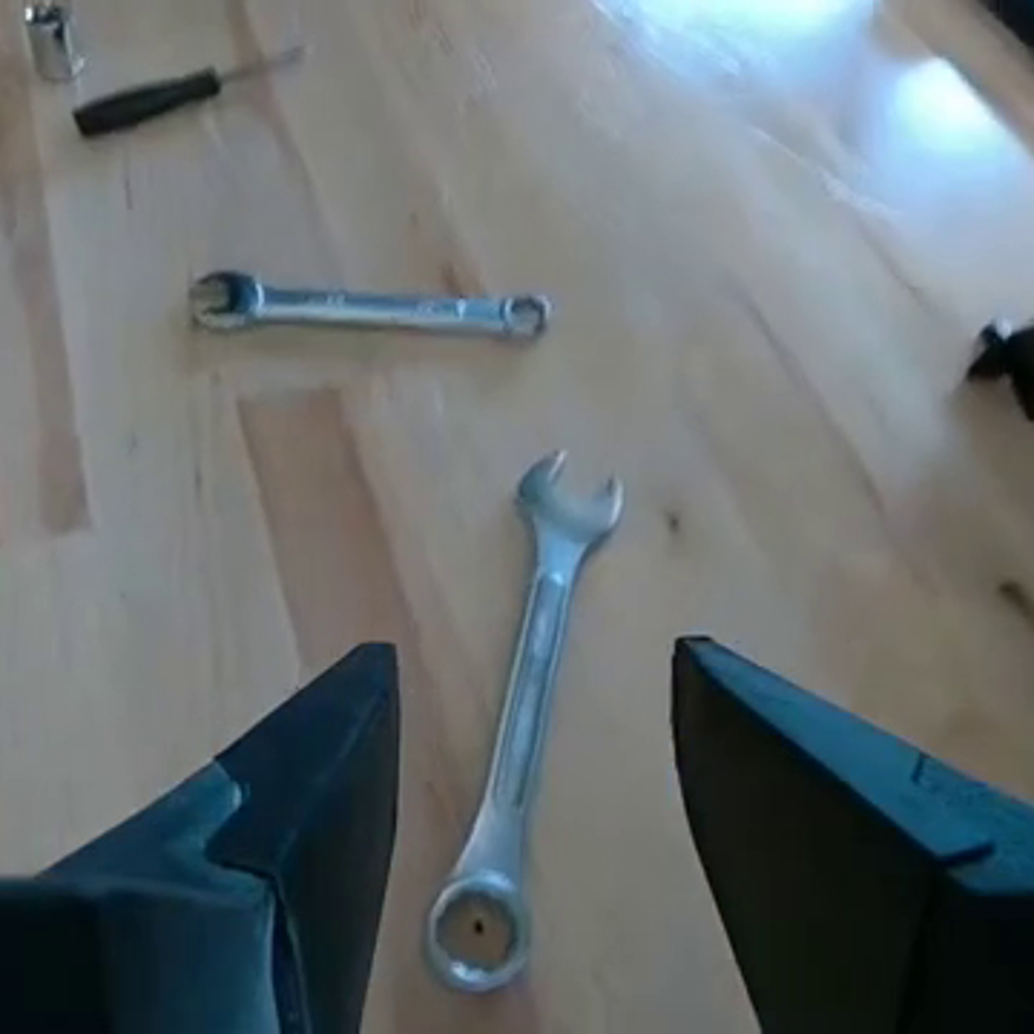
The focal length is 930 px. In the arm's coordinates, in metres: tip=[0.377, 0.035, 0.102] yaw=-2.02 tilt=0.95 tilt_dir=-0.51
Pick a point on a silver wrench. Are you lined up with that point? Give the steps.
Silver wrench: pixel (524, 722)
Where the gripper would land if lowered vertically: (455, 886)
Gap right in the picture ≈ 0.016 m
Gap up in the picture ≈ 0.039 m
Picture right, in the arm's axes = (cos(yaw), sin(yaw)) = (cos(-2.02), sin(-2.02)) = (-0.434, -0.901)
Picture up, in the arm's axes = (-sin(yaw), cos(yaw)) = (0.901, -0.434)
Move = gap right × picture right + gap up × picture up = 0.016 × (-0.434, -0.901) + 0.039 × (0.901, -0.434) = (0.028, -0.031) m
Goal = tip + move = (0.377, 0.035) + (0.028, -0.031) = (0.405, 0.004) m
Length of the move = √(0.028² + (-0.031)²) = 0.042 m
Lined up (within 0.02 m)? 0.042 ≥ 0.02, so no
